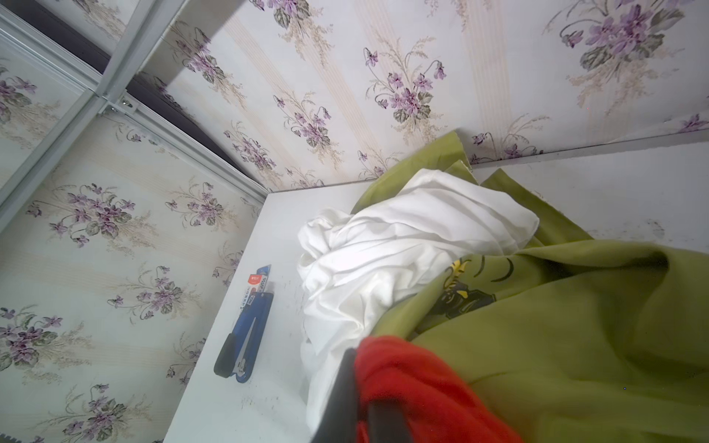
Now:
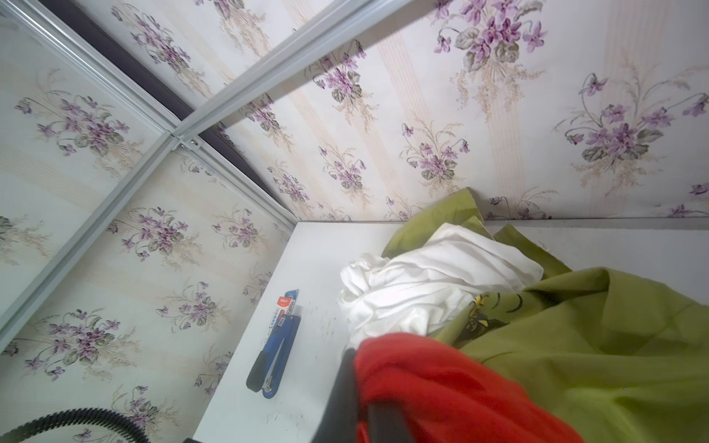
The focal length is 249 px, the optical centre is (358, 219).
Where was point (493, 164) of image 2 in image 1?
[474, 90]
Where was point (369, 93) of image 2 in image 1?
[318, 8]
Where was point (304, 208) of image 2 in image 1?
[273, 177]
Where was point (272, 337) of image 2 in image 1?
[241, 317]
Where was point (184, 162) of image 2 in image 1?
[120, 130]
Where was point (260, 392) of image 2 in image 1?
[233, 377]
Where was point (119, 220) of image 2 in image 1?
[41, 201]
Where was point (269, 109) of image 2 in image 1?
[207, 51]
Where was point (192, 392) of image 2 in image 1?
[164, 384]
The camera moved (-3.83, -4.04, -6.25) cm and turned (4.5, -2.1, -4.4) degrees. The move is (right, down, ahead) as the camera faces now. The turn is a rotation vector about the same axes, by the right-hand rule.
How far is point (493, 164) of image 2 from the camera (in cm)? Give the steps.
In image 1: (474, 90)
Lens distortion: small, but non-square pixels can throw off triangulation
Estimated depth ≈ 40.7 cm
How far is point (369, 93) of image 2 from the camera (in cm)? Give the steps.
In image 1: (318, 8)
Lens distortion: small, but non-square pixels can throw off triangulation
Estimated depth ≈ 40.4 cm
